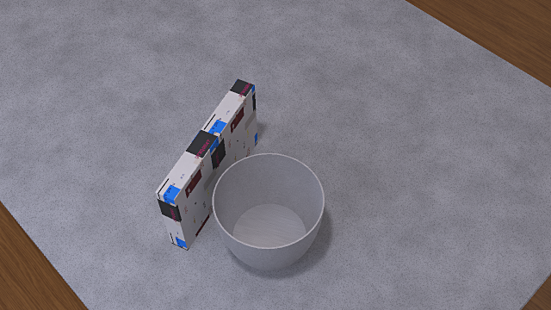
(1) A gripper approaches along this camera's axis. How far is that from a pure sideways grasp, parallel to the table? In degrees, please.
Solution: 54 deg
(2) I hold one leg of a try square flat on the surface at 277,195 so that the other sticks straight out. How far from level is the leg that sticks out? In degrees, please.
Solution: 19 deg
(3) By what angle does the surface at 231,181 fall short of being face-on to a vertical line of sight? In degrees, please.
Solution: 86 deg
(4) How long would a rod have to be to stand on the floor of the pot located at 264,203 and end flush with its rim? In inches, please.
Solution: 4 in
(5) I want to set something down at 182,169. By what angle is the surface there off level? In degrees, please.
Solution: 0 deg
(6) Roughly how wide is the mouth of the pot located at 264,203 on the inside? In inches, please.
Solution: 6 in
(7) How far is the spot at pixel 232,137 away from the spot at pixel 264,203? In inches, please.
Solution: 5 in
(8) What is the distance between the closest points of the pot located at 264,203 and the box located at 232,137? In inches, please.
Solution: 1 in
